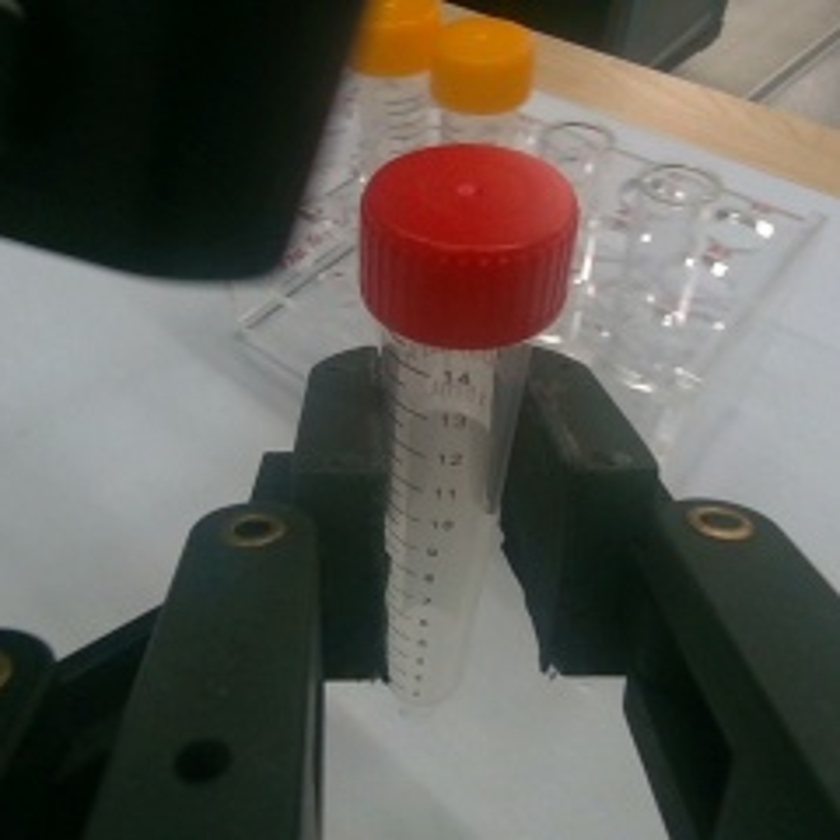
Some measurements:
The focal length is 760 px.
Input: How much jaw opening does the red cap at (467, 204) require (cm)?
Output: 1.7 centimeters
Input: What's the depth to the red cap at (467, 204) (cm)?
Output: 6.1 centimeters
